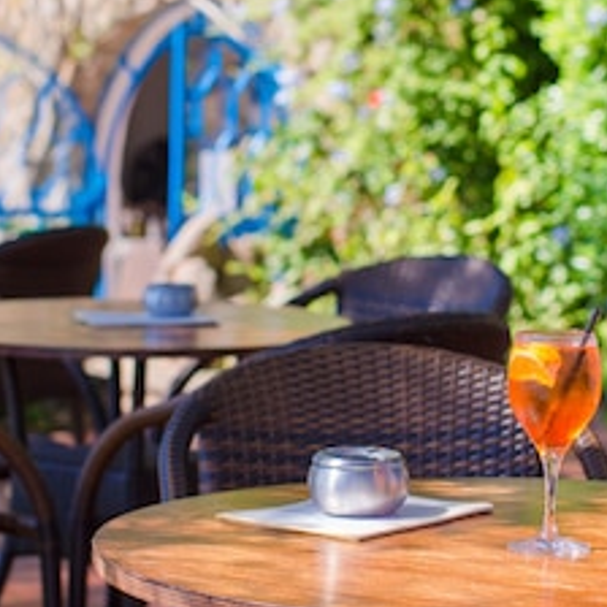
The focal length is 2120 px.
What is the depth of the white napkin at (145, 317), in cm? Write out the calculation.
Endpoints: (74, 317), (213, 318)
Real size ≈ 26.6 cm
Size in the image = sqrt((213 - 74)^2 + (318 - 317)^2) = 139 px
Depth = focal length * real size / size in the image = 2120 * 26.6 / 139 = 405.7 cm
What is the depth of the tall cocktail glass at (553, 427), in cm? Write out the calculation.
Endpoints: (553, 334), (553, 557)
Real size ≈ 21.0 cm
Size in the image = 557 - 334 = 223 px
Depth = focal length * real size / size in the image = 2120 * 21.0 / 223 = 199.6 cm
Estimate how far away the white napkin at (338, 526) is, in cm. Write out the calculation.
Endpoints: (222, 520), (491, 508)
Real size ≈ 26.6 cm
Size in the image = sqrt((491 - 222)^2 + (520 - 508)^2) = 269 px
Depth = focal length * real size / size in the image = 2120 * 26.6 / 269 = 209.6 cm
